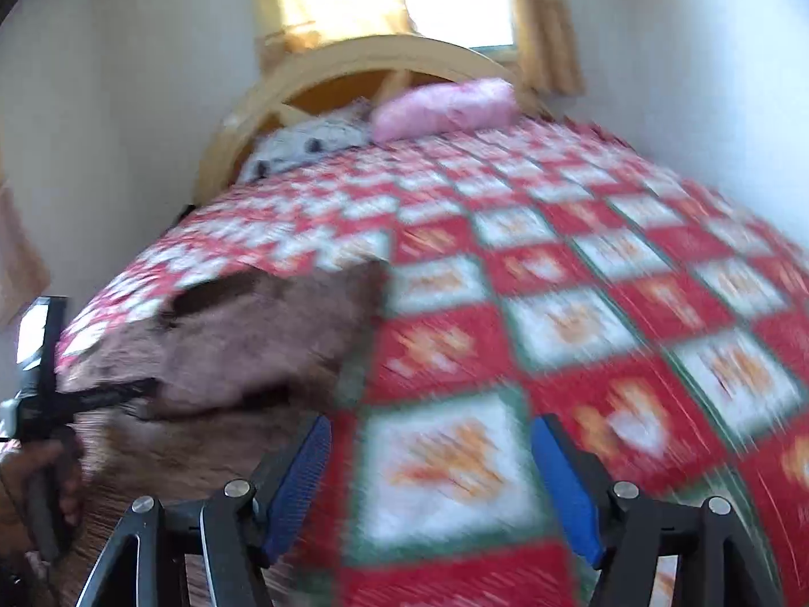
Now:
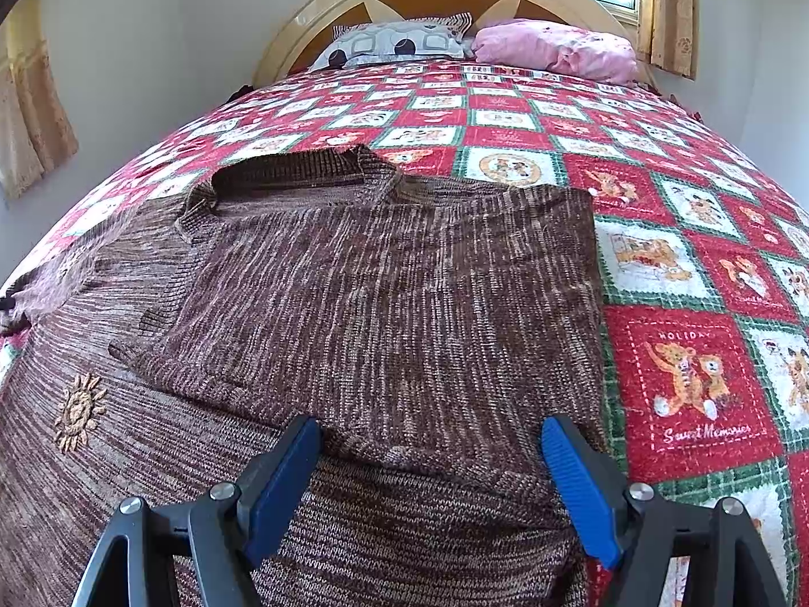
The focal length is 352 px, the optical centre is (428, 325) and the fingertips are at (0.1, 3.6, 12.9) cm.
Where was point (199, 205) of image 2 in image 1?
[166, 323]
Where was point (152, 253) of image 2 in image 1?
[140, 357]
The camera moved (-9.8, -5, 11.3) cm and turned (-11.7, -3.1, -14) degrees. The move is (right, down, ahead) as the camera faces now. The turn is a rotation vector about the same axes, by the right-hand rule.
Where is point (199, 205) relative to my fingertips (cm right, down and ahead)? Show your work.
Same point in image 1: (166, 323)
Lens distortion: too large to triangulate
Depth ≈ 23.6 cm
Right of the camera ≈ -19.2 cm
Down from the camera ≈ -10.0 cm
Offset = (right, down, depth) - fingertips = (-19.2, -10.0, 23.6) - (0.1, 3.6, 12.9) = (-19.3, -13.6, 10.7) cm
If I closed now, would that point be between the fingertips? no
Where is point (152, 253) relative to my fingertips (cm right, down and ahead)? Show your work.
Same point in image 1: (140, 357)
Lens distortion: too large to triangulate
Depth ≈ 20.4 cm
Right of the camera ≈ -21.1 cm
Down from the camera ≈ -5.5 cm
Offset = (right, down, depth) - fingertips = (-21.1, -5.5, 20.4) - (0.1, 3.6, 12.9) = (-21.2, -9.1, 7.5) cm
If I closed now, would that point be between the fingertips? no
